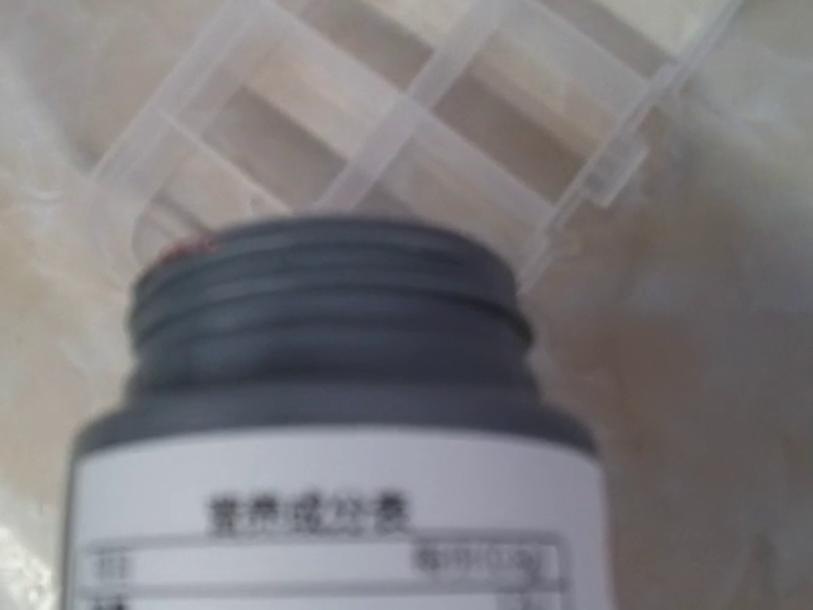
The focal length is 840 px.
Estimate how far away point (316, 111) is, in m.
0.151
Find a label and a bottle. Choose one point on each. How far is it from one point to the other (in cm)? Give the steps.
Label: at (268, 564), depth ≈ 5.5 cm
Bottle: at (334, 501), depth ≈ 5.6 cm
Gap in the image plane ≈ 0.6 cm
Depth gap = 5.6 − 5.5 = 0.1 cm
Total distance = √(gap in the image plane² + depth gap²) = √(0.6² + 0.1²) = 0.6 cm
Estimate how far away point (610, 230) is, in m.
0.142
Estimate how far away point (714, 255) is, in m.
0.139
